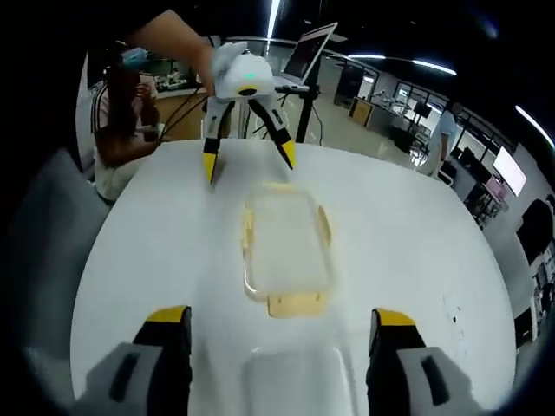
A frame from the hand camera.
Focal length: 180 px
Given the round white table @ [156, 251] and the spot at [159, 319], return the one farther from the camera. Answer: The round white table @ [156, 251] is the more distant one.
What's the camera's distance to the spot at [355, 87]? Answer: It's roughly 403 cm from the lens.
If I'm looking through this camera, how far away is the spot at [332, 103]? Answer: It's roughly 468 cm from the lens.
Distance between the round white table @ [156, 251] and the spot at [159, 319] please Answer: Around 15 cm, point to point.
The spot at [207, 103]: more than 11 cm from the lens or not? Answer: Yes
